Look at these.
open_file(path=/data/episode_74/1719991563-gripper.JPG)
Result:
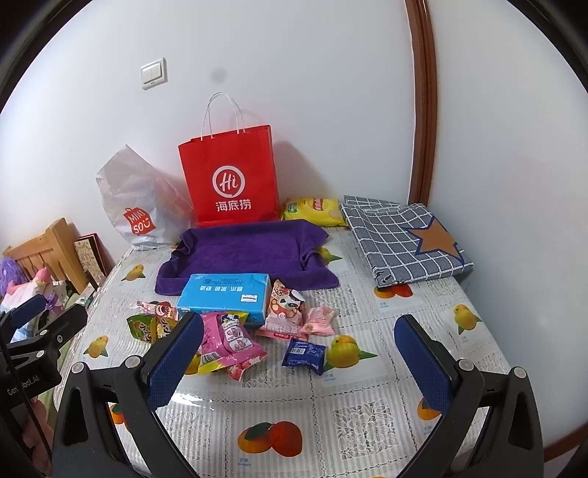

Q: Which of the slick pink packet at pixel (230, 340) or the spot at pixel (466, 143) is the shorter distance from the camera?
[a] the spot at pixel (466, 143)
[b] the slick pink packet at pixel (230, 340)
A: b
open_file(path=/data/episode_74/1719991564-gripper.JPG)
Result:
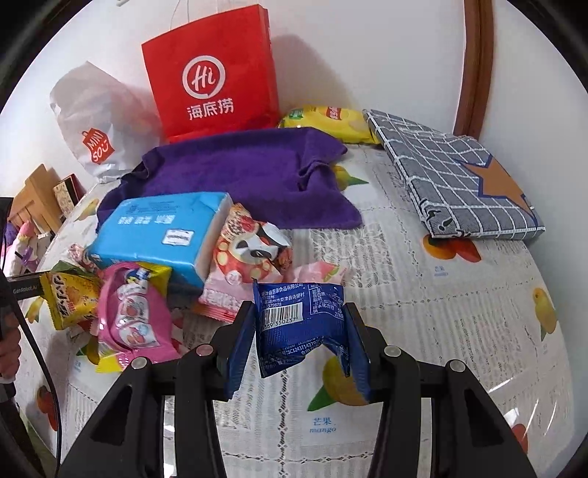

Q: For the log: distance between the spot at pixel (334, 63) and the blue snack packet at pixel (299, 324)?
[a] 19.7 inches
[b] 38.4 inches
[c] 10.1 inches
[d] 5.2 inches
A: a
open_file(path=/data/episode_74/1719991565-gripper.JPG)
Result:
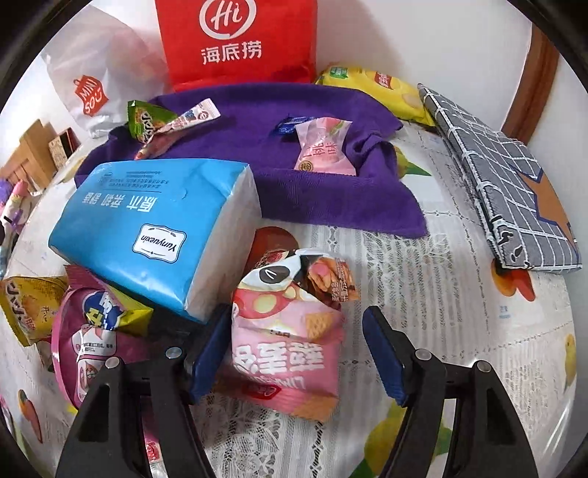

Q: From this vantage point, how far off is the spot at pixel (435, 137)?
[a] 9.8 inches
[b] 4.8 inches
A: a
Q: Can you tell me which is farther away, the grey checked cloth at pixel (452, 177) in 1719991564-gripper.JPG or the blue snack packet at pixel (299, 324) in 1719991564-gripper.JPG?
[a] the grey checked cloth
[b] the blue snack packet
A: a
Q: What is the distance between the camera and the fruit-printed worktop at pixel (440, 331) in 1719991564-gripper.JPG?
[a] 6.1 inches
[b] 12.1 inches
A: a
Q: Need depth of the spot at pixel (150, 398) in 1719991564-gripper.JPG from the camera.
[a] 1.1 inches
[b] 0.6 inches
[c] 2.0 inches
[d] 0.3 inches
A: c
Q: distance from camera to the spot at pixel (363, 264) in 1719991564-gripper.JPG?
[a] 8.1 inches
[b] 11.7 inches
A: a
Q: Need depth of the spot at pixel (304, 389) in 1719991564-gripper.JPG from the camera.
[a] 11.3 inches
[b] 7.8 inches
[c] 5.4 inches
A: c
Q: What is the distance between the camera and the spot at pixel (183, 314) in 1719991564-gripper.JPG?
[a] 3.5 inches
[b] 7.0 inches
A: b
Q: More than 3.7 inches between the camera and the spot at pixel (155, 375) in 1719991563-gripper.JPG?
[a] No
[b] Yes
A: a
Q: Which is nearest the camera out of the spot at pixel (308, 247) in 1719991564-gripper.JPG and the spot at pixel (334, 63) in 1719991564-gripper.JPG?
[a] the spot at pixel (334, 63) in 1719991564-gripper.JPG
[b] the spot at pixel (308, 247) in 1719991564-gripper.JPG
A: b
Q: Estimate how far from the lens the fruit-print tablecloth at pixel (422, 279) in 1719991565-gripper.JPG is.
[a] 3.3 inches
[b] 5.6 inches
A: b
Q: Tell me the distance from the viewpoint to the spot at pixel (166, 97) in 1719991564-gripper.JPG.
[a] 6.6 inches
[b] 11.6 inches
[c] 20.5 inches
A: b
